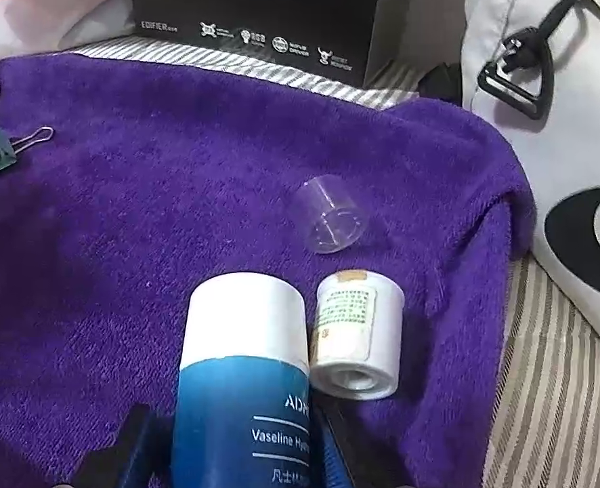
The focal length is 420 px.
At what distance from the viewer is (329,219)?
0.153 metres

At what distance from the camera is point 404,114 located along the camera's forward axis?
0.192 metres

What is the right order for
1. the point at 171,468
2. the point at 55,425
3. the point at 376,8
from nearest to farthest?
the point at 171,468 → the point at 55,425 → the point at 376,8

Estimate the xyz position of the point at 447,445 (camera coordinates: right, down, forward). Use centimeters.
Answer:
(4.1, 5.1, 9.6)

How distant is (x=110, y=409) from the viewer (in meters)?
0.115

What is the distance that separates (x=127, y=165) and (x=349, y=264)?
0.394 feet

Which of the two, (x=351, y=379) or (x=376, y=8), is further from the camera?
(x=376, y=8)

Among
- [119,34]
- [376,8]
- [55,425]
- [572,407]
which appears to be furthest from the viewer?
[119,34]

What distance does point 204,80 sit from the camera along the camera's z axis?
20.1cm

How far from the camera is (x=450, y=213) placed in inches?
6.64

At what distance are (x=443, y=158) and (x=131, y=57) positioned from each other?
0.262 meters

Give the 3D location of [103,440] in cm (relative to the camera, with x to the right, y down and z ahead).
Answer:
(-6.0, 6.0, 10.7)

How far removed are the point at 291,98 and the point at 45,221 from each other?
0.129 meters

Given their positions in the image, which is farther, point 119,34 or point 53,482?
point 119,34

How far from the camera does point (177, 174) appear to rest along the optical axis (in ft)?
0.630

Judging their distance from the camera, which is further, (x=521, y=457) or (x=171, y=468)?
(x=521, y=457)

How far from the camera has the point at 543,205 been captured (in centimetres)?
16.2

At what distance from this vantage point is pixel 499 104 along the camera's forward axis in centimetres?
16.9

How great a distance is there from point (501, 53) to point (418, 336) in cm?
12.6

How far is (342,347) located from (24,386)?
108mm

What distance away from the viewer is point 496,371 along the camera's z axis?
0.107 meters

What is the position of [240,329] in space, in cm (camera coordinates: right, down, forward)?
(-1.5, 2.2, 10.3)

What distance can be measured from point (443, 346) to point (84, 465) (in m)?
0.111
